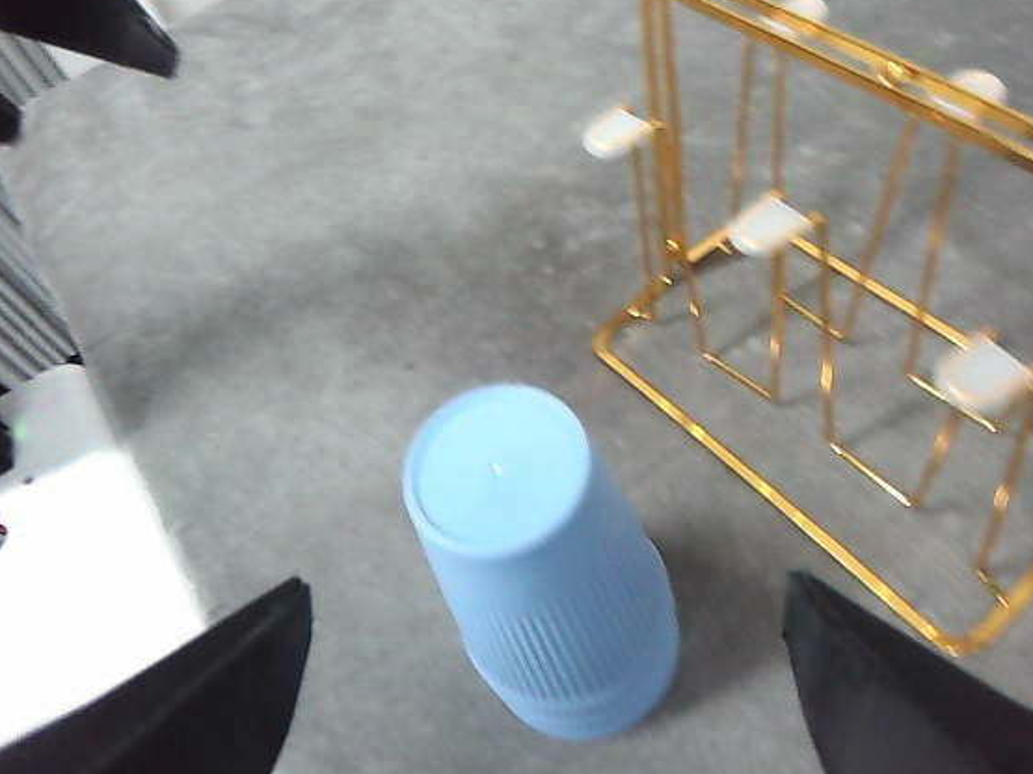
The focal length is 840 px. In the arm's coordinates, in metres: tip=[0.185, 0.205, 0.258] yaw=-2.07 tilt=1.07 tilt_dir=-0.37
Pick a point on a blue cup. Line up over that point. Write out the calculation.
Blue cup: pixel (542, 557)
Where the gripper would land: below the picture
Gap right in the picture ~ -0.024 m
Gap up in the picture ~ 0.062 m
Picture right, in the arm's axes = (cos(yaw), sin(yaw)) = (cos(-2.07), sin(-2.07)) = (-0.479, -0.878)
Picture up, in the arm's axes = (-sin(yaw), cos(yaw)) = (0.878, -0.479)
Move = gap right * picture right + gap up * picture up = -0.024 * (-0.479, -0.878) + 0.062 * (0.878, -0.479) = (0.066, -0.009) m
New position = tip + move = (0.185, 0.205) + (0.066, -0.009) = (0.251, 0.196) m
Distance to move = sqrt(0.066**2 + (-0.009)**2) = 0.067 m
Lined up already (within 0.02 m)? 0.067 >= 0.02, so no
